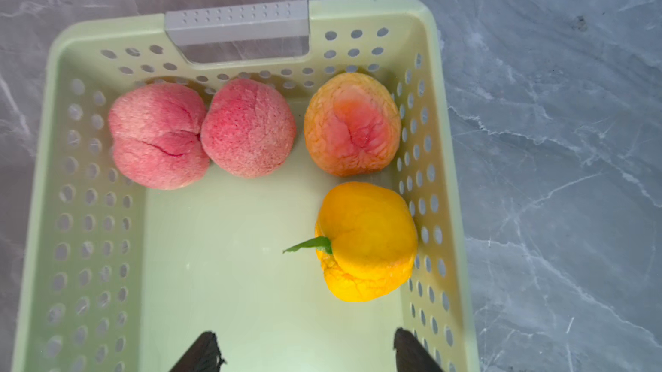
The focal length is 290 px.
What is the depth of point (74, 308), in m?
0.17
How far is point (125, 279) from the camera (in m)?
0.20
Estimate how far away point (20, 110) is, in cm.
25.0
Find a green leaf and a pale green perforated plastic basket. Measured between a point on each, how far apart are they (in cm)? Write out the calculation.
Green leaf: at (318, 243), depth ≈ 16.1 cm
Pale green perforated plastic basket: at (93, 243), depth ≈ 17.8 cm
Difference in the image plane ≈ 13.8 cm
Depth difference = 17.8 − 16.1 = 1.7 cm
Straight-line distance = √(difference in the image plane² + depth difference²) = √(13.8² + 1.7²) = 13.9 cm
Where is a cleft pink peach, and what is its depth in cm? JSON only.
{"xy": [159, 142], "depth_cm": 17.5}
